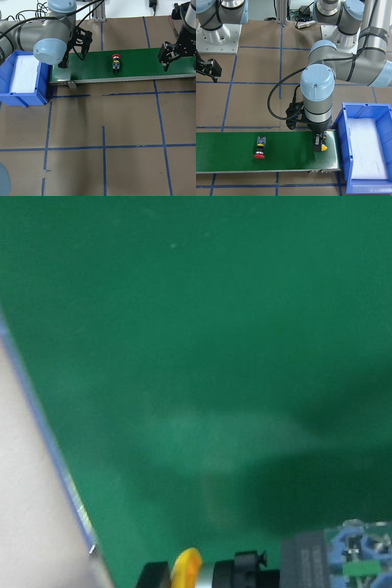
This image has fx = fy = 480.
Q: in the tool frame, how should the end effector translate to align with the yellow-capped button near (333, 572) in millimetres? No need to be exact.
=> right: 11 millimeters, up: 11 millimeters
